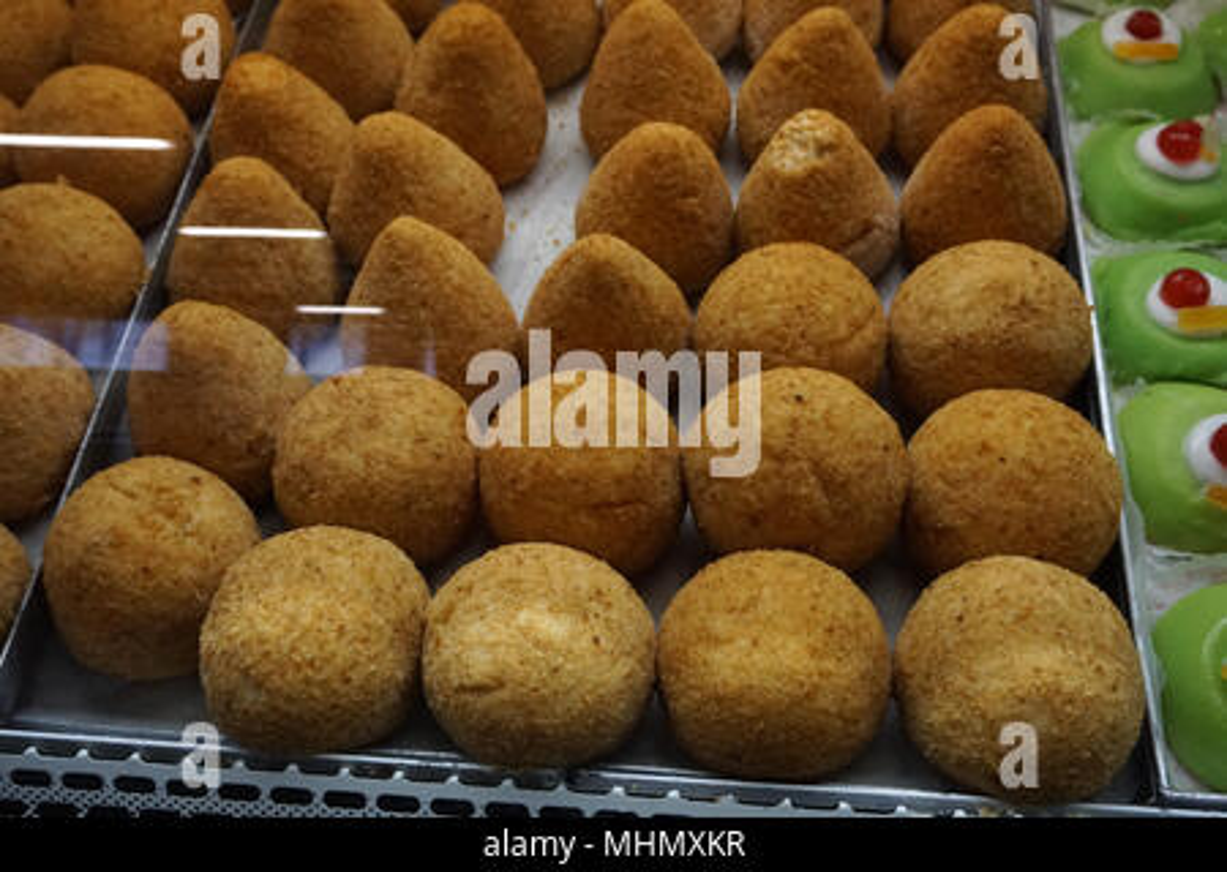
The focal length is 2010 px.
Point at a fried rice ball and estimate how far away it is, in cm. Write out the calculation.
Pixel: (1021, 679)
Edges: (914, 609), (1130, 750)
Size in pixels = √((1130 - 914)² + (750 - 609)²) = 258 px
True size ≈ 8.3 cm
Distance from the camera = focal length × true size / size in pixels = 2010 × 8.3 / 258 = 64.7 cm
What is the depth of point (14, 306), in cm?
75.7
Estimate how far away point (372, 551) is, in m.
0.684
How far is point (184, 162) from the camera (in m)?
0.841
